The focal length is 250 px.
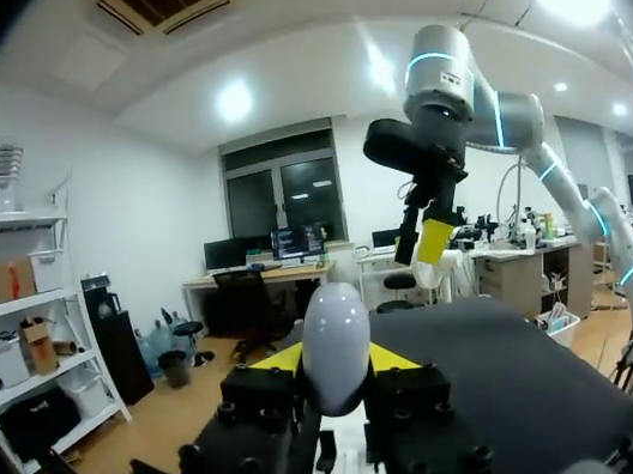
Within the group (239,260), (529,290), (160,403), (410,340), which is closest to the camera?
(410,340)

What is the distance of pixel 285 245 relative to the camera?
9.252 feet

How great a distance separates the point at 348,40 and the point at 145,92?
67.13 inches

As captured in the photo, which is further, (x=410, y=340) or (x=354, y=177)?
(x=354, y=177)

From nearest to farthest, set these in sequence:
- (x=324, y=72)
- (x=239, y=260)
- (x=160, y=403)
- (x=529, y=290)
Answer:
1. (x=529, y=290)
2. (x=160, y=403)
3. (x=324, y=72)
4. (x=239, y=260)

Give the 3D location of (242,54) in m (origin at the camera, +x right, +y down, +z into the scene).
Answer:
(-0.579, -1.382, 1.481)

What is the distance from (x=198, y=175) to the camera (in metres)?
3.18

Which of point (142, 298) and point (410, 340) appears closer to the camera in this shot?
point (410, 340)

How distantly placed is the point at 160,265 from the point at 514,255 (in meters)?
3.13

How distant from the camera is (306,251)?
9.060 ft

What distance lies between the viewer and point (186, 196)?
9.568ft

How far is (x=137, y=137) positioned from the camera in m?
2.07

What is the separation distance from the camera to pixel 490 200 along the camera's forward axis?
8.443 ft

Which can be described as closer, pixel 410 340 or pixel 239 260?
pixel 410 340

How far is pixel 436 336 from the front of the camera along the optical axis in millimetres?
536

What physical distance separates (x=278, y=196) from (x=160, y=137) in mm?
1786

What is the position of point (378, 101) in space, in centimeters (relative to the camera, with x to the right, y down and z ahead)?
(69.4, -160.6, 259.0)

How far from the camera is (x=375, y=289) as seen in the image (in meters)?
2.63

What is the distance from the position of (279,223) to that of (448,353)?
120.97 inches

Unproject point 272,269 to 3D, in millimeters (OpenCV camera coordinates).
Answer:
(-470, 349, 2662)

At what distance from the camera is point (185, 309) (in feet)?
8.41

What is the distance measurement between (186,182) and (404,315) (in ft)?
10.21

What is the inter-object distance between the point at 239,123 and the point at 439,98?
295.7cm
